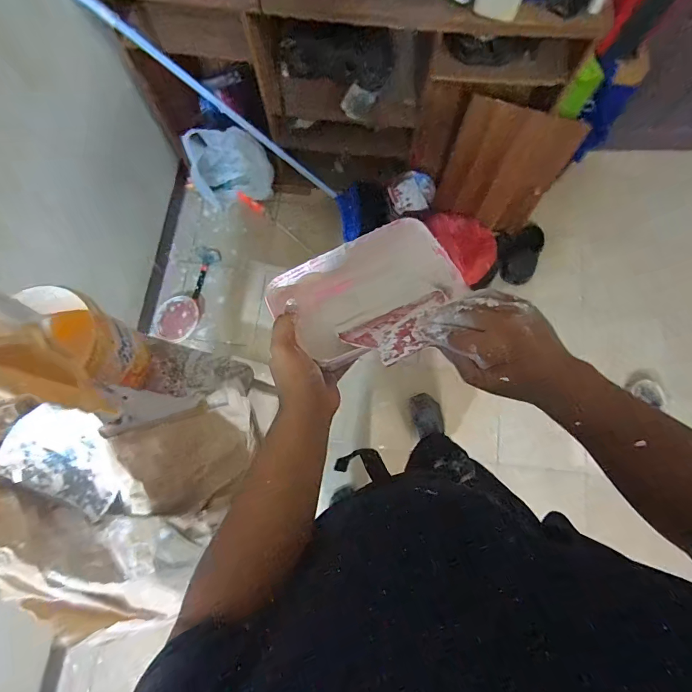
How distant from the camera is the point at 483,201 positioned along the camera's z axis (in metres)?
1.391

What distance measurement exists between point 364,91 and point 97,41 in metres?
0.716

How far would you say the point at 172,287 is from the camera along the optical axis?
1419 mm

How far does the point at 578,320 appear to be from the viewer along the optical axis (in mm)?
1467

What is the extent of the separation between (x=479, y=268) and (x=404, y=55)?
0.701m

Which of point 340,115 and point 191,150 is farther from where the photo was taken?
point 191,150

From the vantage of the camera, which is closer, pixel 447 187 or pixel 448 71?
pixel 448 71

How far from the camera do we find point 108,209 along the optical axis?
3.736ft

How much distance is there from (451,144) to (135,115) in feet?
3.314

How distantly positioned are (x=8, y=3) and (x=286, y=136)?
678 mm

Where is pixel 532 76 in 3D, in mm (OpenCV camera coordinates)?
(499, -723, 1038)

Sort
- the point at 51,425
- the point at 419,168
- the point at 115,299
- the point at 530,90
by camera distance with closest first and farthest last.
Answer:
1. the point at 51,425
2. the point at 530,90
3. the point at 115,299
4. the point at 419,168

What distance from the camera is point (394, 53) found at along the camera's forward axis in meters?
1.069

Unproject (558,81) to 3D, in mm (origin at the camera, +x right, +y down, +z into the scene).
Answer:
(562, -700, 1023)

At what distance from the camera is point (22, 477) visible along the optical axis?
40.9cm

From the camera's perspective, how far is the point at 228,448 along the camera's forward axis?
1.481 feet

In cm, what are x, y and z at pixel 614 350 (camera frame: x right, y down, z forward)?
(102.4, 1.7, 147.7)

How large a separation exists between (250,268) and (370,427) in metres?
0.736

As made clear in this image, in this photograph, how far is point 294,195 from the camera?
1470 mm

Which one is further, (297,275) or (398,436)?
(398,436)

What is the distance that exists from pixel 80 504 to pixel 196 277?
1.132 meters

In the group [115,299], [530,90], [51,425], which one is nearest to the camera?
[51,425]

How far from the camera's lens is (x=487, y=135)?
4.027 feet
